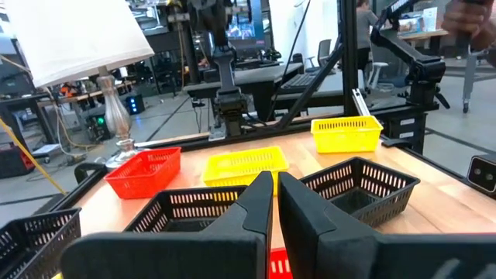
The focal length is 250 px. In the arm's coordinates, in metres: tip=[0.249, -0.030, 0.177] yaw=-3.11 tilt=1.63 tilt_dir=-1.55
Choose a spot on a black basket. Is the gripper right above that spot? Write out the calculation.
Black basket: pixel (366, 188)
Going straight down, the gripper lands: below the picture
Offset right in the picture ~ 0.158 m
Offset up in the picture ~ 0.275 m
Picture right, in the arm's axes = (cos(yaw), sin(yaw)) = (cos(-3.11), sin(-3.11)) = (-1.000, -0.032)
Picture up, in the arm's axes = (-sin(yaw), cos(yaw)) = (0.032, -1.000)
Move = offset right * picture right + offset up * picture up = 0.158 * (-1.000, -0.032) + 0.275 * (0.032, -1.000) = (-0.149, -0.280) m
New position = tip + move = (0.249, -0.030) + (-0.149, -0.280) = (0.100, -0.310) m
Length of the move = sqrt((-0.149)**2 + (-0.280)**2) = 0.317 m
Lined up (within 0.02 m)? 0.317 >= 0.02, so no
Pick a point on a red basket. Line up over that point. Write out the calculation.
Red basket: pixel (142, 177)
Going straight down, the gripper lands: below the picture
Offset right in the picture ~ -0.241 m
Offset up in the picture ~ 0.348 m
Picture right, in the arm's axes = (cos(yaw), sin(yaw)) = (cos(-3.11), sin(-3.11)) = (-1.000, -0.032)
Picture up, in the arm's axes = (-sin(yaw), cos(yaw)) = (0.032, -1.000)
Move = offset right * picture right + offset up * picture up = -0.241 * (-1.000, -0.032) + 0.348 * (0.032, -1.000) = (0.252, -0.340) m
New position = tip + move = (0.249, -0.030) + (0.252, -0.340) = (0.501, -0.370) m
Length of the move = sqrt(0.252**2 + (-0.340)**2) = 0.423 m
Lined up to begin with (within 0.02 m)? 0.423 >= 0.02, so no
